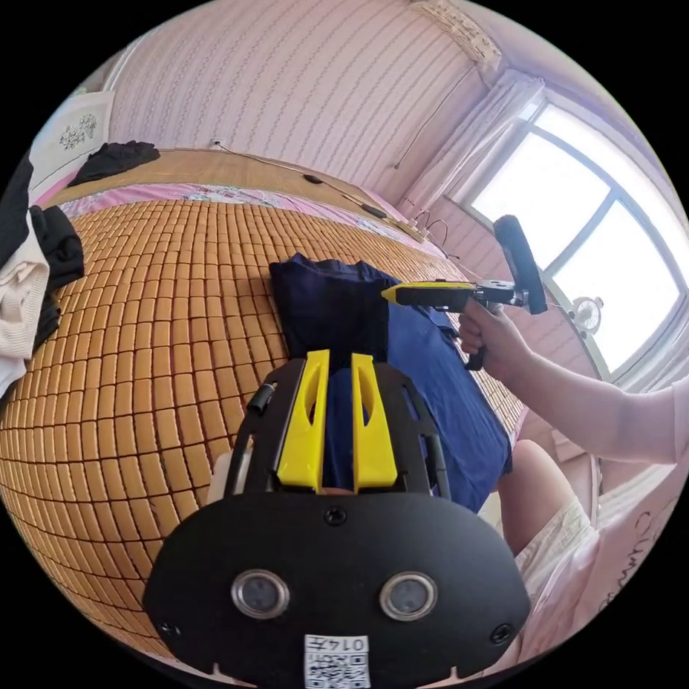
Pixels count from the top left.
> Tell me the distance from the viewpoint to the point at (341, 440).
about 243 millimetres
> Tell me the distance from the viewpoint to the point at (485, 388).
about 499 millimetres
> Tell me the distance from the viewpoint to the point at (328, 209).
about 799 millimetres
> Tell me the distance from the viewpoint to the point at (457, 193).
about 1559 millimetres
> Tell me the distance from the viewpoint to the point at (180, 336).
about 225 millimetres
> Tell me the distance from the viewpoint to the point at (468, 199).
about 1607 millimetres
